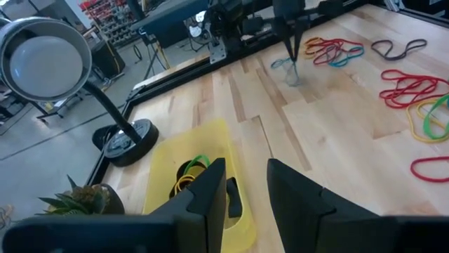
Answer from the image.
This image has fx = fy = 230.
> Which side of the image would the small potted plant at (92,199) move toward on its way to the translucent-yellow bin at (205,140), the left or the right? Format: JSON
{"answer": "right"}
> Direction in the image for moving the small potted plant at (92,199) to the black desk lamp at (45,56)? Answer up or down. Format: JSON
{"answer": "up"}
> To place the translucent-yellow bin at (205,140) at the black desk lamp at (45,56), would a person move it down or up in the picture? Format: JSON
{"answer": "up"}
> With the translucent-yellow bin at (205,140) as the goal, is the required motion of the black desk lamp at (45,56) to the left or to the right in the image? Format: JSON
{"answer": "right"}
